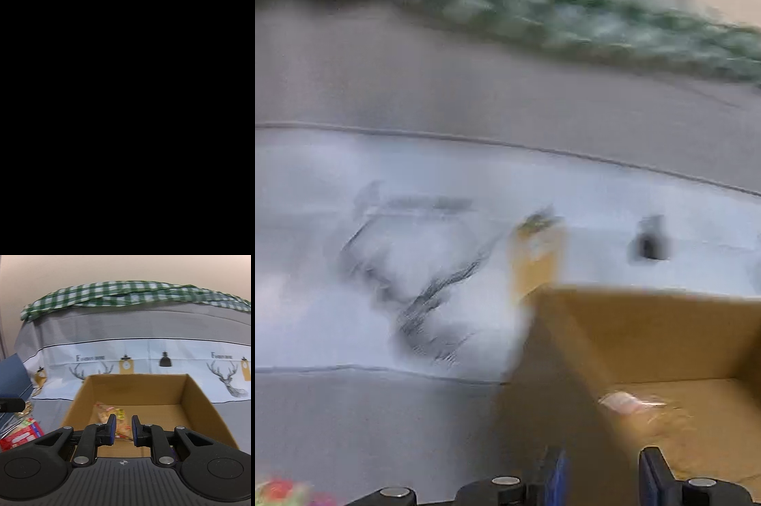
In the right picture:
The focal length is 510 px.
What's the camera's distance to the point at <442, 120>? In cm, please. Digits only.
56.3
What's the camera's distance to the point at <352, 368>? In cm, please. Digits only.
41.6
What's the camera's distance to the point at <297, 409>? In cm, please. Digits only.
36.2
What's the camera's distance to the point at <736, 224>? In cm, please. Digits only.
72.3
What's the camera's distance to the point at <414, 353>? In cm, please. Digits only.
46.5
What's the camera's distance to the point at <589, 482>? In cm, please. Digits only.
26.0
